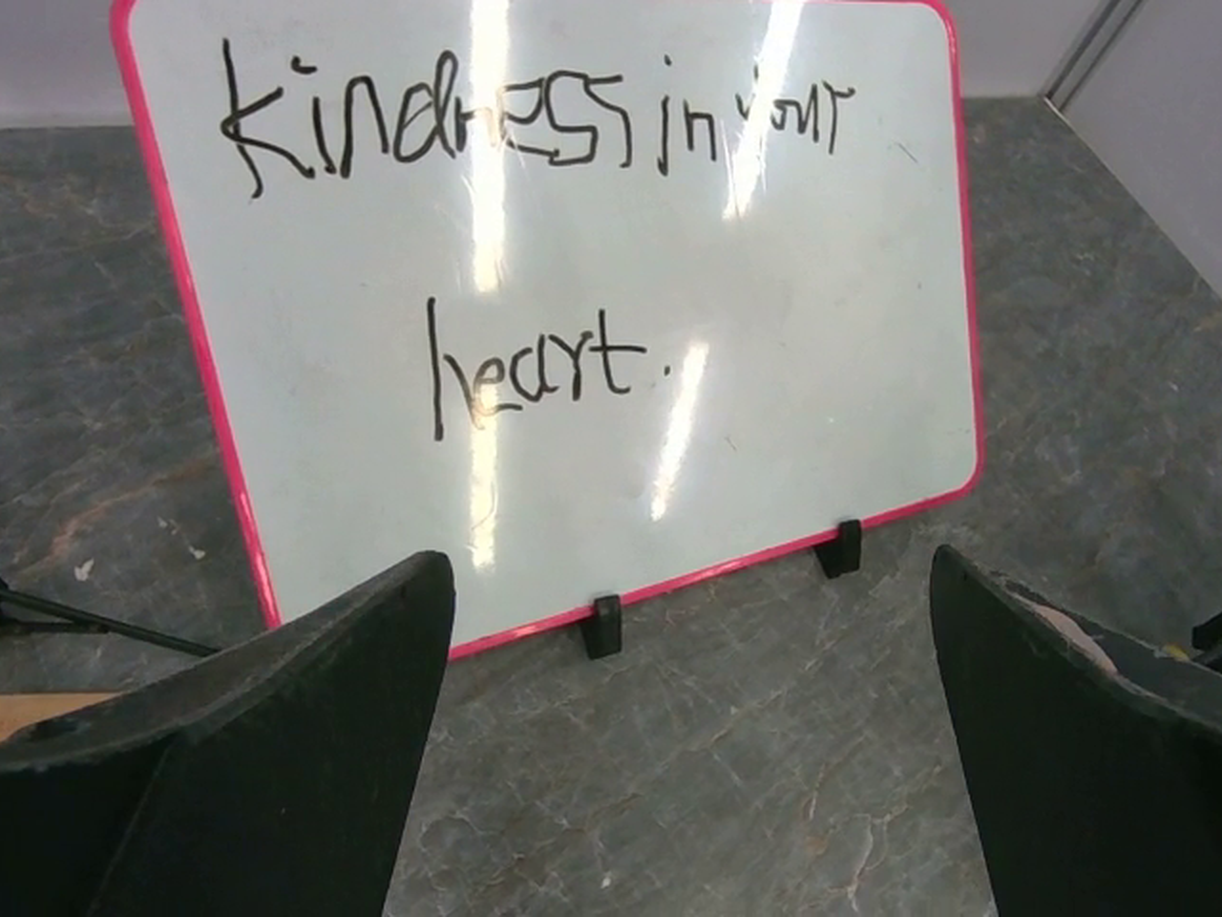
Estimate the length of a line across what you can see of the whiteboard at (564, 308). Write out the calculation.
Physical span ≈ 41.1 cm
Edge pixels: (193, 332), (970, 282)
Apparent span = √((970 - 193)² + (332 - 282)²) = 779 px
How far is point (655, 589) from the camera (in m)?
0.433
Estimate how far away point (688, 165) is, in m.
0.408
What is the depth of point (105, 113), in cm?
53.4
